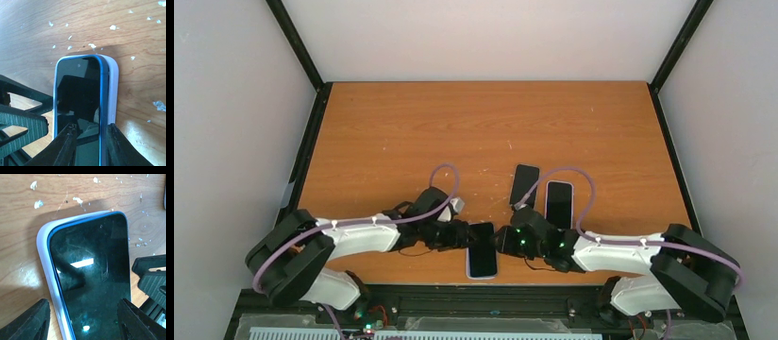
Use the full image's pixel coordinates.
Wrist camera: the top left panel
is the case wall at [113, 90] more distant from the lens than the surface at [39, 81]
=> No.
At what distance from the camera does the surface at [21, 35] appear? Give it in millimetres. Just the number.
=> 237
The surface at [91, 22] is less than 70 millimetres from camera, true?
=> No.
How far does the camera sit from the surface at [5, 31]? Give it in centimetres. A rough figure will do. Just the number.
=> 29
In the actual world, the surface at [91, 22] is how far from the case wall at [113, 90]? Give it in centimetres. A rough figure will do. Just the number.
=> 7
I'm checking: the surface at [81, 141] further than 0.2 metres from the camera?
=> No.
